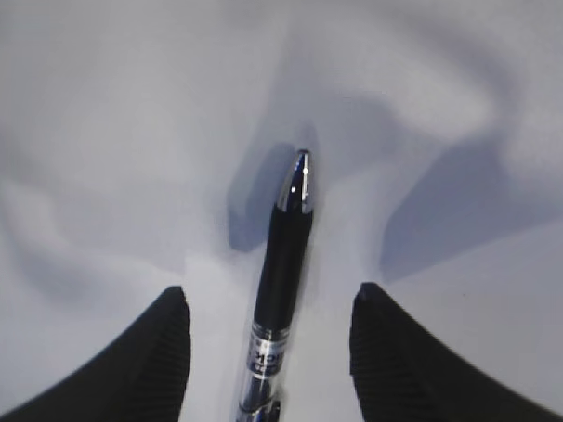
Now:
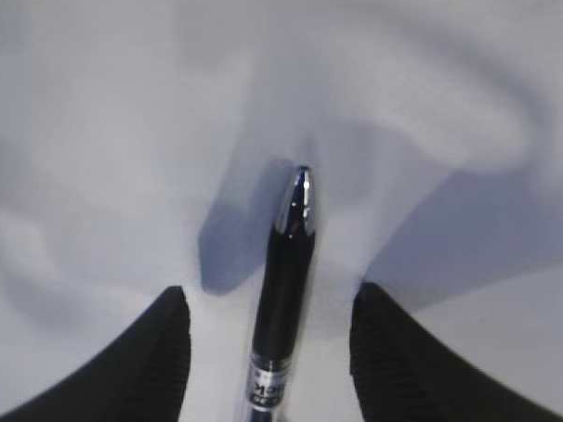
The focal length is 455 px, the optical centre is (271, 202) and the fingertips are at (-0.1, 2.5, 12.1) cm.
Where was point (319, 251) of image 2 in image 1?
[316, 230]
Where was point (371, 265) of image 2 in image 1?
[372, 238]
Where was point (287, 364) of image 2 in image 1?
[286, 335]
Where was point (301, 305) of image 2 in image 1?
[299, 279]
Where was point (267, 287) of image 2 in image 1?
[267, 262]
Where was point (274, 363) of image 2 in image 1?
[273, 332]
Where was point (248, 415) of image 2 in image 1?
[249, 383]
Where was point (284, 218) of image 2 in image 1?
[285, 200]
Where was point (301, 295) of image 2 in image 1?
[299, 270]
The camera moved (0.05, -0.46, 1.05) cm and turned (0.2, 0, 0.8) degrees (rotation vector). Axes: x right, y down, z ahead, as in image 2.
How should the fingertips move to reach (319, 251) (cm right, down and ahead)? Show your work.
Match in image 1: (316, 230)
Lens distortion: small
With the camera's turn undone = (316, 230) rotated by (-0.2, 0, -0.8) degrees = (316, 231)
Disparity in y = 231 - 251 = -20 px
Pixels from centre = 231 - 202 = 29 px
Depth = (focal length · move down - pixels from centre · move ahead) / disparity = (455 · (-0.46) - 29 · 1.05) / (-20) = (-209.3 - 30.45) / (-20) = -239.75 / (-20) = 12.0 cm
Right of the camera = (x - centre x) · depth / focal length = (319 - 271) · 12.0 / 455 = 1.3 cm
Down from the camera = (y - centre y) · depth / focal length = (251 - 202) · 12.0 / 455 = 1.3 cm
From the fingertips = (right, down, depth) - fingertips = (1.3, 1.3, 12.0) - (-0.1, 2.5, 12.1) = (1.4, -1.2, -0.1) cm
Would closing now pinch that exact spot? maybe
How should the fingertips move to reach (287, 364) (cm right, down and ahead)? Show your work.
Match in image 1: (286, 335)
Lens distortion: small
With the camera's turn undone = (286, 335) rotated by (-0.2, 0, -0.8) degrees = (288, 337)
Disparity in y = 337 - 364 = -27 px
Pixels from centre = 337 - 202 = 135 px
Depth = (focal length · move down - pixels from centre · move ahead) / disparity = (455 · (-0.46) - 135 · 1.05) / (-27) = (-209.3 - 141.75) / (-27) = -351.05 / (-27) = 13.0 cm
Right of the camera = (x - centre x) · depth / focal length = (287 - 271) · 13.0 / 455 = 0.5 cm
Down from the camera = (y - centre y) · depth / focal length = (364 - 202) · 13.0 / 455 = 4.6 cm
From the fingertips = (right, down, depth) - fingertips = (0.5, 4.6, 13.0) - (-0.1, 2.5, 12.1) = (0.6, 2.1, 0.9) cm
Would closing now pinch that exact spot? no
